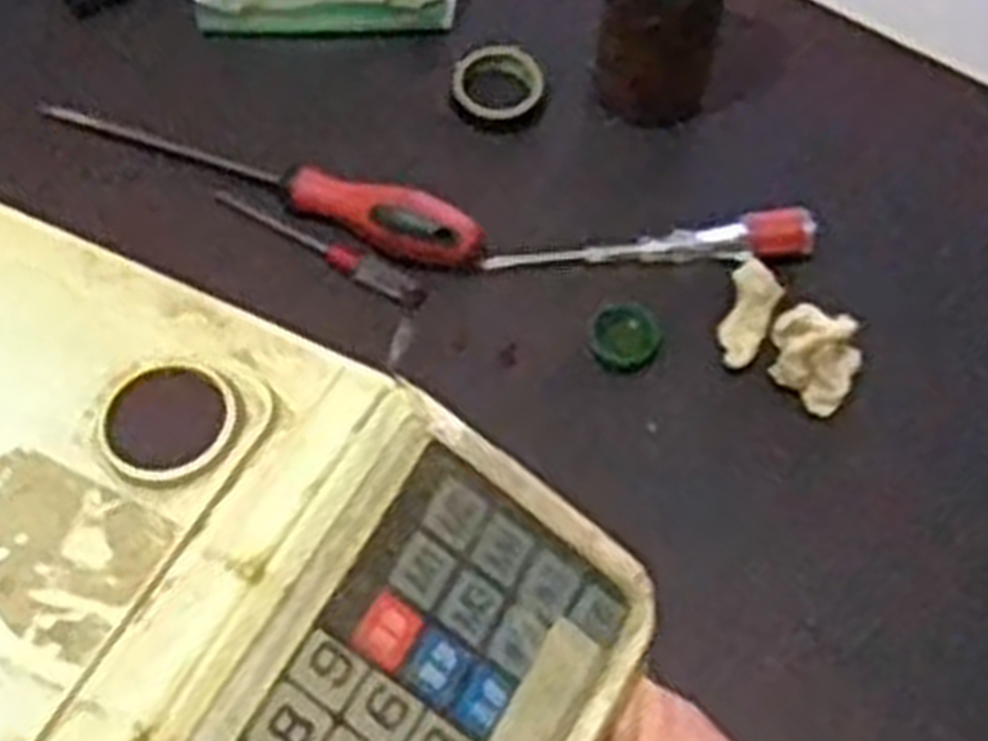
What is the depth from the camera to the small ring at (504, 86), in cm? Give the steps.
Edges: (449, 84), (547, 84)
Real span parallel to the image plane: about 5.2 cm
Span in the image = 547 - 449 = 98 px
Focal length: about 1510 px
Distance = focal length * real span / span in the image = 1510 * 5.2 / 98 = 80.1 cm
